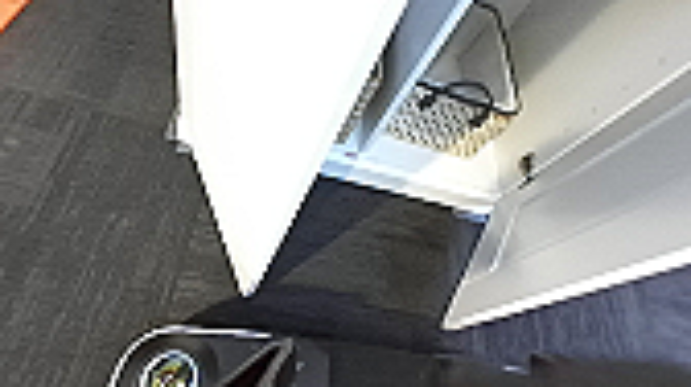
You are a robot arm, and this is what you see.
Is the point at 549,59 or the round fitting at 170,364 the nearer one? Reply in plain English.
Going with the round fitting at 170,364.
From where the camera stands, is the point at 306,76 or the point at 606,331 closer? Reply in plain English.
It's the point at 306,76.
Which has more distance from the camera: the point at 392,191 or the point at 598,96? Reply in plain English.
I think the point at 392,191.
